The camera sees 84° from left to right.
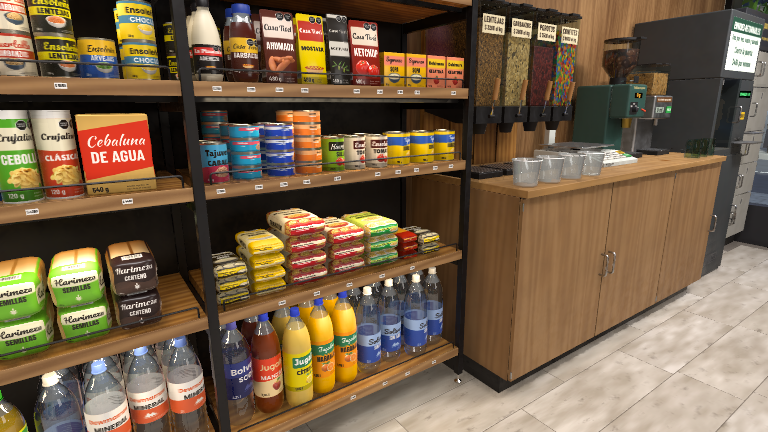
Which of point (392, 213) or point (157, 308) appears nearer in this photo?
point (157, 308)

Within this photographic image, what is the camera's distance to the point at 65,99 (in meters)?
0.982

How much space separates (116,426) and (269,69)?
1.063m

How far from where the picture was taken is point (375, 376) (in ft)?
5.516

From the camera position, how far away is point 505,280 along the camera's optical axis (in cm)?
171.8

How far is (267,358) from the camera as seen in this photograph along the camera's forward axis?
1.420 meters

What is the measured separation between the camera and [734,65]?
269.1cm

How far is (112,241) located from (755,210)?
4.769m

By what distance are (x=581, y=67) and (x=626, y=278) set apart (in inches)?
54.02

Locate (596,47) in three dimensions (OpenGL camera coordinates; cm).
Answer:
(137.6, 109.1, -278.7)

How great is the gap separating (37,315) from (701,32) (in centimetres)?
351.2

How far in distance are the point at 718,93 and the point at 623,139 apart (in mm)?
584

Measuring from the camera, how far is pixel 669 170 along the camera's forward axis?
86.71 inches

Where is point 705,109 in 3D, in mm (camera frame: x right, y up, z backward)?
(2017, 668, -2701)

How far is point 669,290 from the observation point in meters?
2.561

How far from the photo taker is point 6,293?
0.968 m

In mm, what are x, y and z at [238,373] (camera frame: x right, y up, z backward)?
(-463, -501, -1369)

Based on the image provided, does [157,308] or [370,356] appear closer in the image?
[157,308]

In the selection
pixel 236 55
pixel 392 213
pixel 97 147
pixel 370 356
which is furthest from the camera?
pixel 392 213

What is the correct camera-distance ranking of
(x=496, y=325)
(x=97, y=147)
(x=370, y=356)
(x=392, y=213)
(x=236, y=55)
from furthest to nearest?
(x=392, y=213)
(x=496, y=325)
(x=370, y=356)
(x=236, y=55)
(x=97, y=147)

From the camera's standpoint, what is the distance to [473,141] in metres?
2.269

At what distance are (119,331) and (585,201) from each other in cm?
174.8

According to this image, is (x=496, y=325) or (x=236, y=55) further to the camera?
(x=496, y=325)
